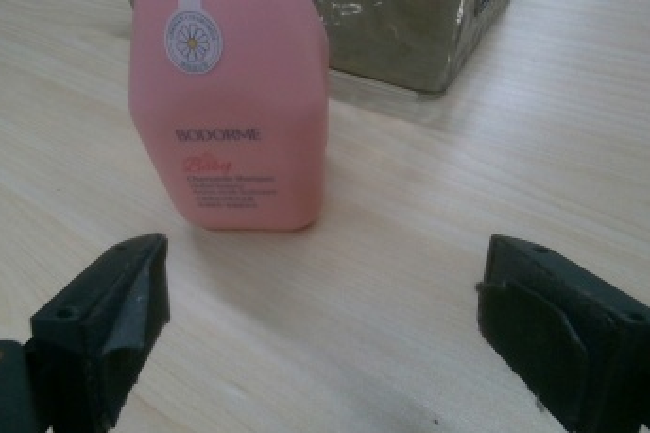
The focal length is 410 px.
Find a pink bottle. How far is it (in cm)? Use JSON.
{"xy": [239, 114], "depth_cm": 13.1}
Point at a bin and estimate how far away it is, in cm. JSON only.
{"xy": [399, 38], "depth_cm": 22.0}
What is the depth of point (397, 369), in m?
0.148
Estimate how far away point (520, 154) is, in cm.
20.5
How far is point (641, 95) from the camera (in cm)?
22.2
